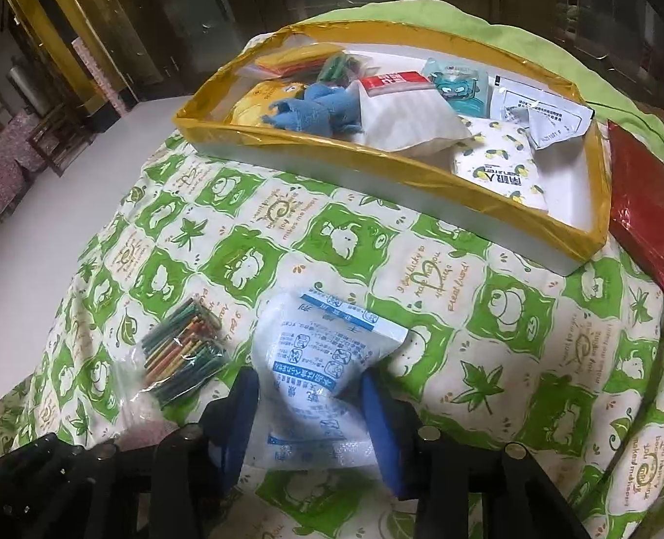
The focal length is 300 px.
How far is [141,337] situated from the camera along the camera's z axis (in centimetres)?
15.1

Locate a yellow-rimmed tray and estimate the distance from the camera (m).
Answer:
(390, 164), 0.137 m

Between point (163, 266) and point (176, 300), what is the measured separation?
31 millimetres

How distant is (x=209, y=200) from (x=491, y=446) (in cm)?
22.3

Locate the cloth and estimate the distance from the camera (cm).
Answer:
(532, 350), 11.9 cm

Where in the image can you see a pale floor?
[42, 233]

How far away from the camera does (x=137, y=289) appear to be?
0.170 m

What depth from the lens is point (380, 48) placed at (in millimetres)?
242

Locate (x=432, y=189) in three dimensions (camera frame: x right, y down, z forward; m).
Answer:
(0.050, -0.040, 0.139)

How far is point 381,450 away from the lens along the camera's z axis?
0.077 metres

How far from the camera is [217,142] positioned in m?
0.191

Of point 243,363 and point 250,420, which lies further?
point 243,363

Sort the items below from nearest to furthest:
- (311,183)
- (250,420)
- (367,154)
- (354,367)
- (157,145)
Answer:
(250,420) → (354,367) → (367,154) → (311,183) → (157,145)

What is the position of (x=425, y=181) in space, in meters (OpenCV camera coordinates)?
(0.045, -0.043, 0.135)

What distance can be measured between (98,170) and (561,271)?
2.133 m

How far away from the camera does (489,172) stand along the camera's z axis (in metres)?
0.143

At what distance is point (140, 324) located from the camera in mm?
156

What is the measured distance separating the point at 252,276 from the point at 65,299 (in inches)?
8.45

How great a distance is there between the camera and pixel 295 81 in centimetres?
21.4

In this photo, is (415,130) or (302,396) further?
(415,130)

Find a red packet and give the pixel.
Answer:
[645, 208]
